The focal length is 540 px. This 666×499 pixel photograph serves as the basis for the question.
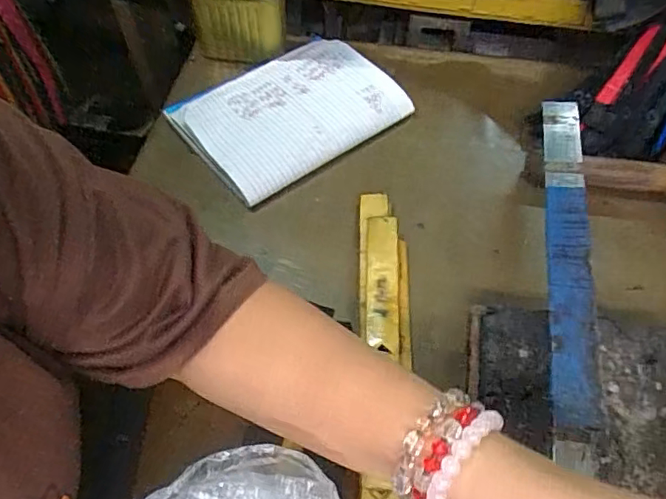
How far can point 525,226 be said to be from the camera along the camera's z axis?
471 millimetres

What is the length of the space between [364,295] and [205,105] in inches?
10.07

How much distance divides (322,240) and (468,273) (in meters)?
0.13

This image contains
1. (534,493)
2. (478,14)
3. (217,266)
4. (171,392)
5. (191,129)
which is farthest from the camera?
(478,14)

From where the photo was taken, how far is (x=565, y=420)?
1.013ft

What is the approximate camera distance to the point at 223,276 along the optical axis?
32.3cm

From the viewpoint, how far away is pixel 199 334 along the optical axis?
31.2 cm

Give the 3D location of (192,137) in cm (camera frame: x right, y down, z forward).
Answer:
(-13.7, -10.9, 52.2)

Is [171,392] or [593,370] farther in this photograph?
[171,392]

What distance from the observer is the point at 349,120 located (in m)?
0.53

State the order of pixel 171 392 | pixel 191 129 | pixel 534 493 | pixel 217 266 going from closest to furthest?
1. pixel 534 493
2. pixel 217 266
3. pixel 171 392
4. pixel 191 129

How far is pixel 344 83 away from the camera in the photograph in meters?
0.56

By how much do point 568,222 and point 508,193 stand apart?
0.345 feet

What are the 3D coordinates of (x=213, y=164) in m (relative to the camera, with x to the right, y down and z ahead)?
(-0.115, -0.082, 0.520)

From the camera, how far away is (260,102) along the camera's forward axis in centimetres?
53.8

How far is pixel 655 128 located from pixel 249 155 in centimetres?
37.6

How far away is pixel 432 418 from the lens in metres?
0.24

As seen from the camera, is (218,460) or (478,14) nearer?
(218,460)

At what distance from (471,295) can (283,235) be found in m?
0.17

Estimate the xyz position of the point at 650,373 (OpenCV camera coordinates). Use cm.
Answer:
(20.8, 8.1, 35.2)

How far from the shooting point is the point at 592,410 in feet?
1.02

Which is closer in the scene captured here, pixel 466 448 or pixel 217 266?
pixel 466 448

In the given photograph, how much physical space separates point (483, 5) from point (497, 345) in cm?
41.6
